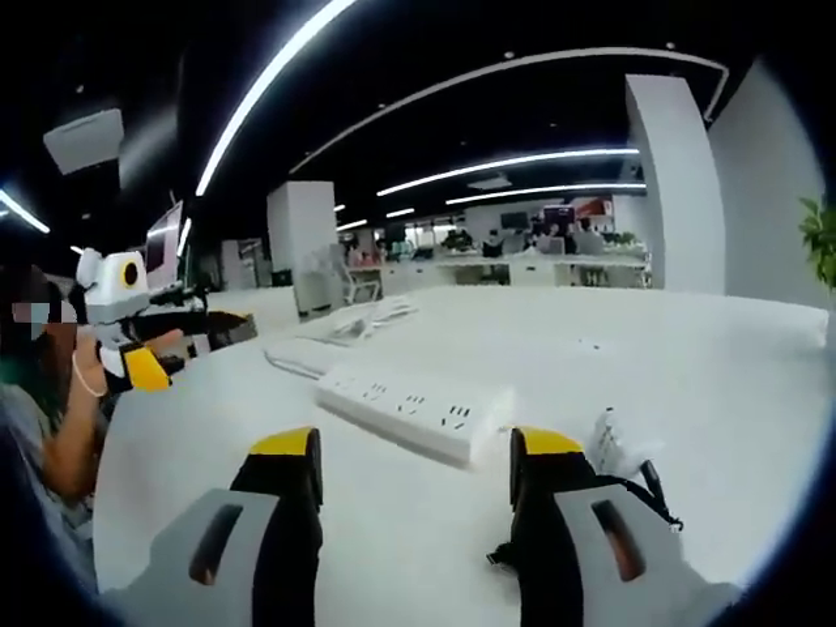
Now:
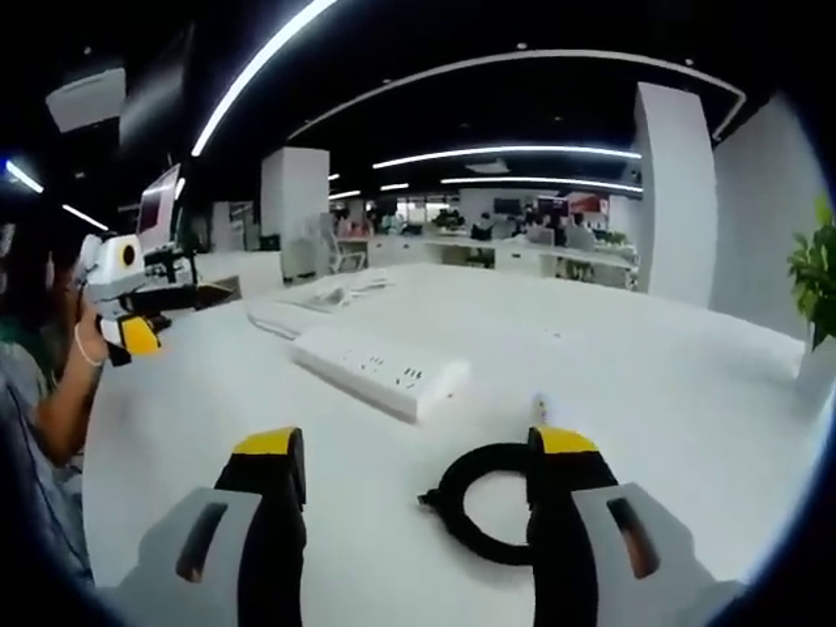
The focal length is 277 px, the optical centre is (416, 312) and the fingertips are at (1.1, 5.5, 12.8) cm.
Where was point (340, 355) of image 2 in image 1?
[371, 395]
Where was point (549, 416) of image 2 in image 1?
[616, 439]
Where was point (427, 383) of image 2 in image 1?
[477, 421]
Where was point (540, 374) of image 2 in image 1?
[588, 390]
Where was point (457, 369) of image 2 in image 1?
[503, 397]
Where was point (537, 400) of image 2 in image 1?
[602, 424]
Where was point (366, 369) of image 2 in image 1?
[404, 409]
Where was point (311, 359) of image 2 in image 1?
[339, 401]
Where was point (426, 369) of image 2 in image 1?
[473, 404]
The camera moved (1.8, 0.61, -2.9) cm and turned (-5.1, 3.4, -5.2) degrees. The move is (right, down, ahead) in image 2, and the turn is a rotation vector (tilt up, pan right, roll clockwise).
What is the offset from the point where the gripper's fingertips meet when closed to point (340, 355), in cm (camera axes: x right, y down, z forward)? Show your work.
In image 1: (371, 395)
Lens distortion: too large to triangulate
Estimated depth ≈ 29.0 cm
Right of the camera ≈ -8.2 cm
Down from the camera ≈ 4.7 cm
Offset = (right, down, depth) - fingertips = (-8.2, 4.7, 29.0) - (1.1, 5.5, 12.8) = (-9.3, -0.8, 16.2) cm
Would closing now pinch that exact spot? no
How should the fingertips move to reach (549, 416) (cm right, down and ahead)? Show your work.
In image 1: (616, 439)
Lens distortion: too large to triangulate
Estimated depth ≈ 17.2 cm
Right of the camera ≈ 9.5 cm
Down from the camera ≈ 7.4 cm
Offset = (right, down, depth) - fingertips = (9.5, 7.4, 17.2) - (1.1, 5.5, 12.8) = (8.4, 1.9, 4.4) cm
Would closing now pinch that exact spot? no
